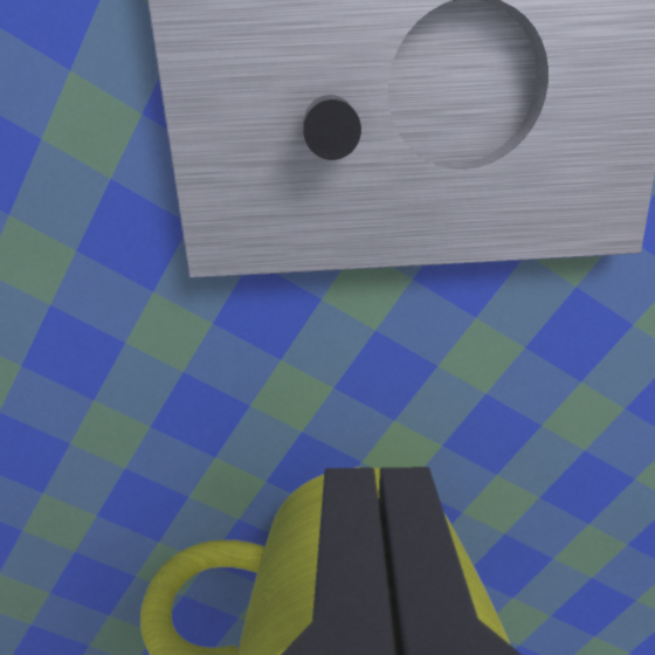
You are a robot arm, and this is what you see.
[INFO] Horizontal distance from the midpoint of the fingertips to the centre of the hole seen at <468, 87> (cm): 7.9 cm
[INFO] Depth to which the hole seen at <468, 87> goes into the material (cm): 1.0 cm
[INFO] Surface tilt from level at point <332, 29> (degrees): 0 deg
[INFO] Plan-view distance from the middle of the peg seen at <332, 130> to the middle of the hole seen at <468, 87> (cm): 4.0 cm
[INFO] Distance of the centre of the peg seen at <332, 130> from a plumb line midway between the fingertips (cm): 6.3 cm
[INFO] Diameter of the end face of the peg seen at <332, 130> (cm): 1.5 cm
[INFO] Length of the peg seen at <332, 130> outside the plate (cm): 1.8 cm
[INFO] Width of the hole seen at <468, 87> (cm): 4.5 cm
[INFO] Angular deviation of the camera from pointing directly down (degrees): 25 deg
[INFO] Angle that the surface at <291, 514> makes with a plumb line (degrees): 9 deg
